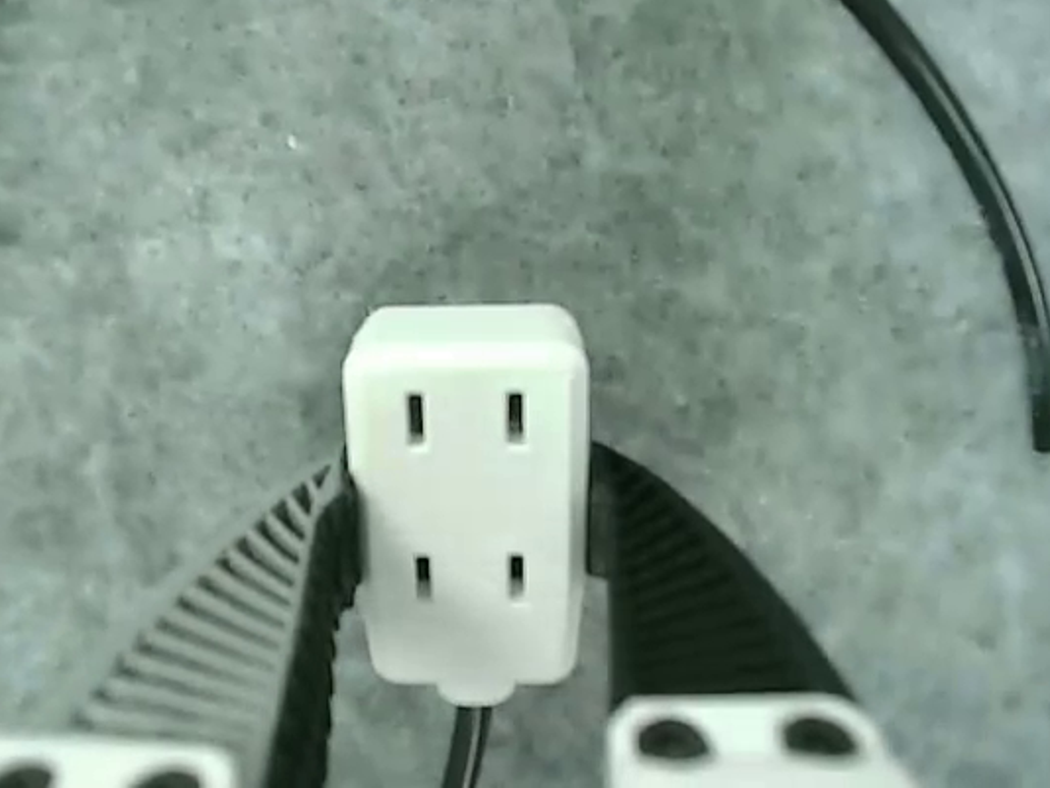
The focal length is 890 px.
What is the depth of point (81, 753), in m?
0.069
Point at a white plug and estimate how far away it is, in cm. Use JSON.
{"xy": [466, 395], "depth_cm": 10.1}
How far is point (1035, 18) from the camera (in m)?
0.131
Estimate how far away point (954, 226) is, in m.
0.136
